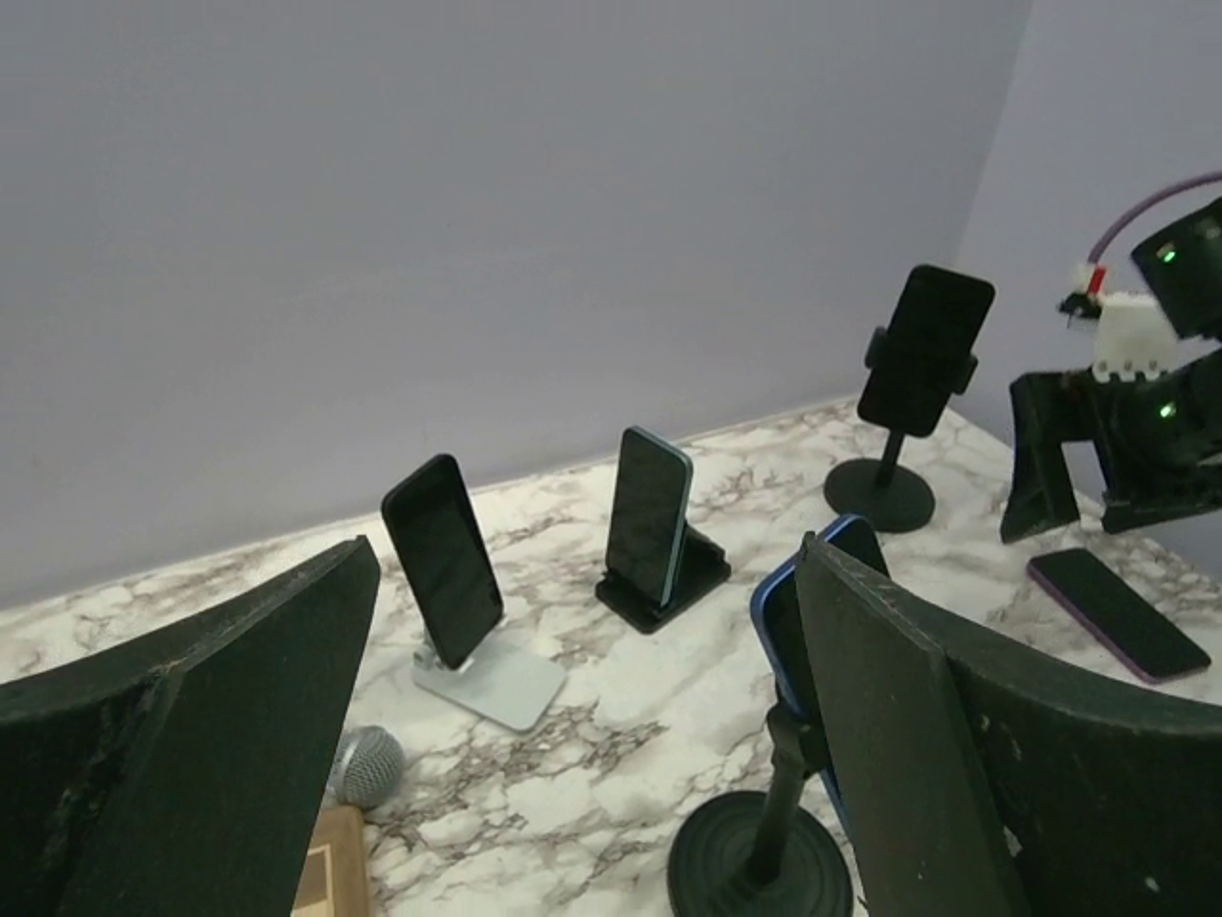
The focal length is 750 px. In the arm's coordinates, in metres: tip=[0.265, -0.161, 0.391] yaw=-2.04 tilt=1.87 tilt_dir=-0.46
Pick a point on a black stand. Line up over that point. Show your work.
Black stand: pixel (749, 854)
Spot straight below the gripper: below the image
Gap right in the image ≈ 0.099 m
Gap up in the image ≈ 0.137 m
Image right, in the arm's axes = (cos(yaw), sin(yaw)) = (cos(-2.04), sin(-2.04)) = (-0.452, -0.892)
Image up, in the arm's axes = (-sin(yaw), cos(yaw)) = (0.892, -0.452)
Move = gap right × image right + gap up × image up = 0.099 × (-0.452, -0.892) + 0.137 × (0.892, -0.452) = (0.077, -0.150) m
New position = tip + move = (0.265, -0.161) + (0.077, -0.150) = (0.342, -0.311) m
Length of the move = √(0.077² + (-0.150)²) = 0.169 m
Lined up already (within 0.02 m)? 0.169 ≥ 0.02, so no
